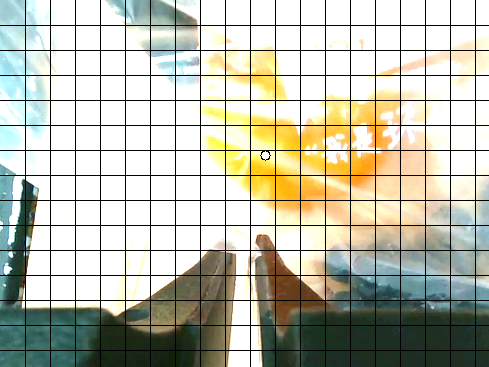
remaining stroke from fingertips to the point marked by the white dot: 4.9 cm
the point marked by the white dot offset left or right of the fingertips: right by 0.8 cm
